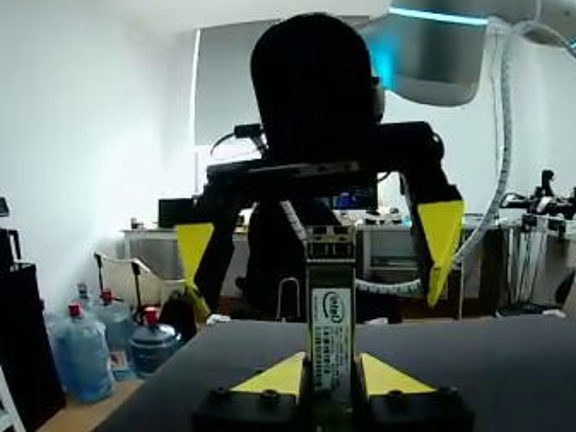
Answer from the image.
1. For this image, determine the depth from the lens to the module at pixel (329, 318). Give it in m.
0.09
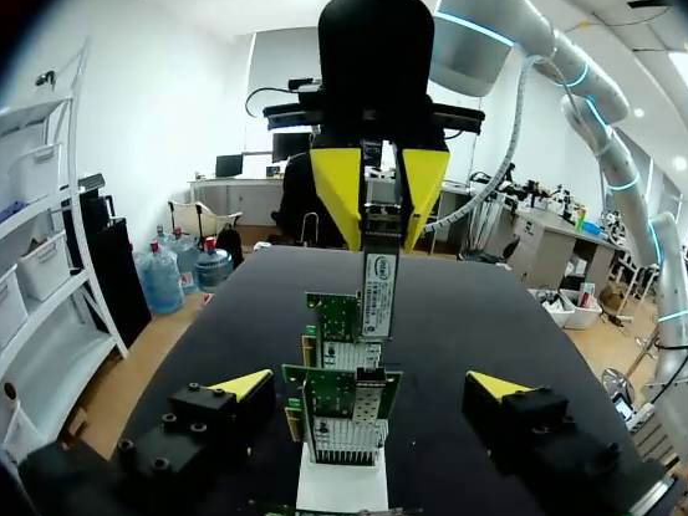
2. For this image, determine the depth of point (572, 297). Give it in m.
1.57
